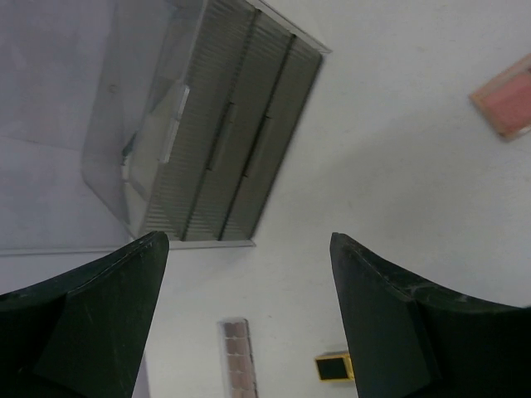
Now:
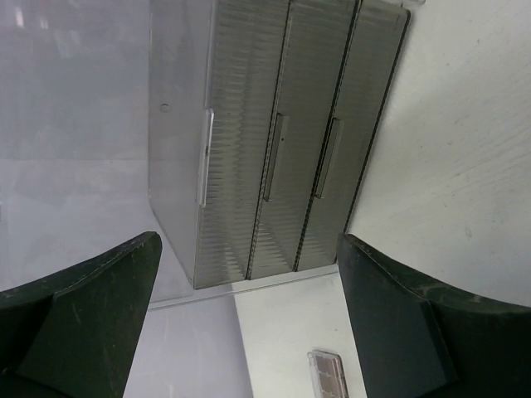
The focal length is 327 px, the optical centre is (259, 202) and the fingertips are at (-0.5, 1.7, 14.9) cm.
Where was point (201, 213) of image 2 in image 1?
[161, 170]
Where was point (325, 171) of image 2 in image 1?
[255, 156]
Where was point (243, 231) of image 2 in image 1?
[187, 195]
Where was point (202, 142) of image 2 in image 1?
[175, 109]
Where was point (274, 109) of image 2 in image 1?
[228, 99]
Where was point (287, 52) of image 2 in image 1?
[244, 59]
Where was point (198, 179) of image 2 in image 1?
[164, 140]
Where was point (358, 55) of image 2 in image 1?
[288, 75]
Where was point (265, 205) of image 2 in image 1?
[208, 174]
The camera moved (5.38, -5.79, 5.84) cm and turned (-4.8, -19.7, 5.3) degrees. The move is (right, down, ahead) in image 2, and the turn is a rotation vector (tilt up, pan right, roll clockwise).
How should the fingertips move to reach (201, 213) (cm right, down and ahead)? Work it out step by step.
Same point in image 1: (161, 170)
Lens distortion: small
With the camera's turn undone = (161, 170) rotated by (4.8, 19.7, -5.3) degrees = (272, 148)
Disparity in x = 272 − 201 = 71 px
Pixels from centre = 272 − 259 = 13 px
Depth = (focal length × move right − pixels from centre × move ahead) ÷ disparity = (327 × 5.38 − 13 × 5.84) ÷ 71 = (1759.26 − 75.92) ÷ 71 = 1683.34 ÷ 71 = 23.7 cm
Right of the camera = (x − centre x) × depth ÷ focal length = (201 − 259) × 23.7 ÷ 327 = -4.2 cm
Down from the camera = (y − centre y) × depth ÷ focal length = (213 − 202) × 23.7 ÷ 327 = 0.8 cm
Offset = (right, down, depth) − fingertips = (-4.2, 0.8, 23.7) − (-0.5, 1.7, 14.9) = (-3.7, -0.9, 8.8) cm
If I closed now, would that point be between the fingertips? no
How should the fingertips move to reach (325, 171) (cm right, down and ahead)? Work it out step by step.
Same point in image 1: (255, 156)
Lens distortion: small
With the camera's turn undone = (255, 156) rotated by (4.8, 19.7, -5.3) degrees = (366, 119)
Disparity in y = 119 − 171 = -52 px
Pixels from centre = 119 − 202 = -83 px
Depth = (focal length × move down − pixels from centre × move ahead) ÷ disparity = (327 × (-5.79) − (-83) × 5.84) ÷ (-52) = (-1893.33 − (-484.72)) ÷ (-52) = -1408.61 ÷ (-52) = 27.1 cm
Right of the camera = (x − centre x) × depth ÷ focal length = (325 − 259) × 27.1 ÷ 327 = 5.5 cm
Down from the camera = (y − centre y) × depth ÷ focal length = (171 − 202) × 27.1 ÷ 327 = -2.6 cm
Offset = (right, down, depth) − fingertips = (5.5, -2.6, 27.1) − (-0.5, 1.7, 14.9) = (6.0, -4.3, 12.2) cm
If I closed now, would that point be between the fingertips? no
